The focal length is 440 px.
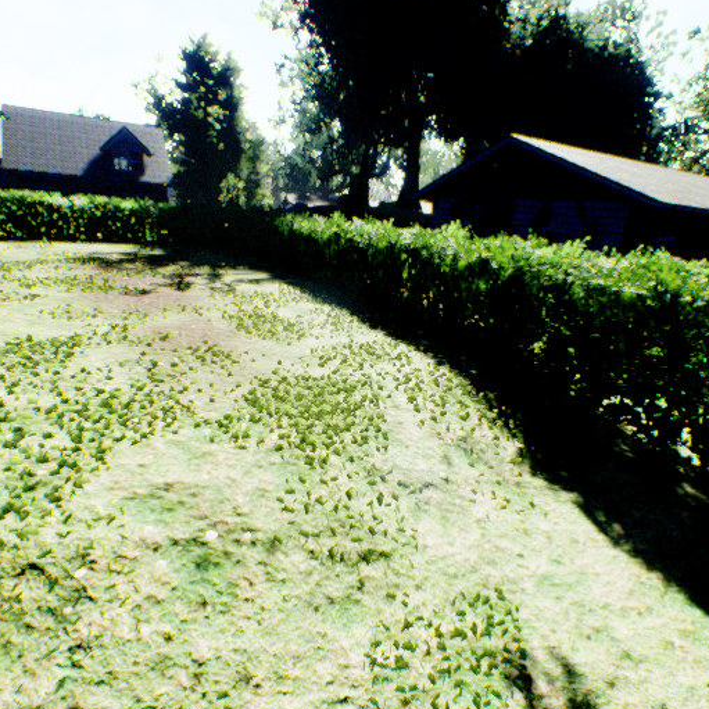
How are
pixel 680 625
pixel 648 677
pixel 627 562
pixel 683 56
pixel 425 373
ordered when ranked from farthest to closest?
pixel 683 56 > pixel 425 373 > pixel 627 562 > pixel 680 625 > pixel 648 677

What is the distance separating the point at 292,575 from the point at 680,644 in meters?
3.70

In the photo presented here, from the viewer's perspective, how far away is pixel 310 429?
5.70 meters

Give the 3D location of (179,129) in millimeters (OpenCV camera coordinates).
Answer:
(-22448, -28753, 60140)

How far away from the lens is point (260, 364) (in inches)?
315

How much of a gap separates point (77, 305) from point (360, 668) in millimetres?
11597

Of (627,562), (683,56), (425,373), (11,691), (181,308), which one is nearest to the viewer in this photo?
(11,691)

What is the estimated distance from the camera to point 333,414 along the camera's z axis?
20.2 feet

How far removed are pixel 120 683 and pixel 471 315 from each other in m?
8.50

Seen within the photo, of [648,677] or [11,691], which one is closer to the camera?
[11,691]

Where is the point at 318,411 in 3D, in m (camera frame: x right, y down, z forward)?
(-0.50, 0.81, 6.18)

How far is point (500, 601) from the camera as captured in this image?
427cm

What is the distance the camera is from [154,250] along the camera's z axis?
935 inches

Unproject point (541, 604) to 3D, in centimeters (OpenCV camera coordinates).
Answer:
(189, 253, 426)

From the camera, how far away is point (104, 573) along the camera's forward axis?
3.62m

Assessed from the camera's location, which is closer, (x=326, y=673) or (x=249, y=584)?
(x=326, y=673)

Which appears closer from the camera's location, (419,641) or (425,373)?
(419,641)

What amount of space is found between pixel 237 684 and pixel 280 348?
20.6 feet

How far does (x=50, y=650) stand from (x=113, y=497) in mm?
1387

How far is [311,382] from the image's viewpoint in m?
7.29

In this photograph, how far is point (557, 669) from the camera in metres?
3.60

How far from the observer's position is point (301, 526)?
14.4ft

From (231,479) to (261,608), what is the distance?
142 cm
